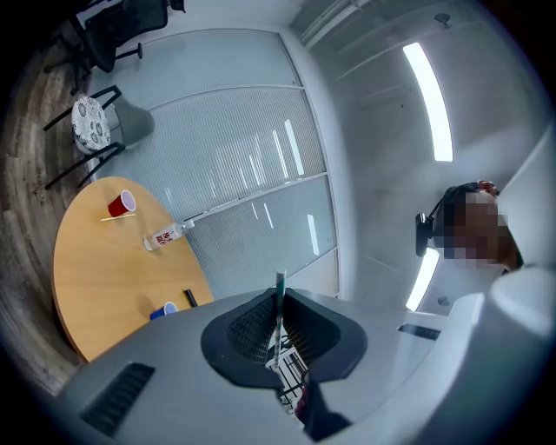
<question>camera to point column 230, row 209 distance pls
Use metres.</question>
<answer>1.157 metres</answer>
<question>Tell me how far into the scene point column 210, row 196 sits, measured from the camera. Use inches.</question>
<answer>41.8 inches</answer>
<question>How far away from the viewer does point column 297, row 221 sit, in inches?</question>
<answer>59.0 inches</answer>
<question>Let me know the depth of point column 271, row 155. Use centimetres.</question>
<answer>121.0 centimetres</answer>
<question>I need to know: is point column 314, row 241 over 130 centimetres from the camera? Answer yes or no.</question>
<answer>yes</answer>
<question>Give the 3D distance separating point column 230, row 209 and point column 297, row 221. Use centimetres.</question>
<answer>74.9 centimetres</answer>
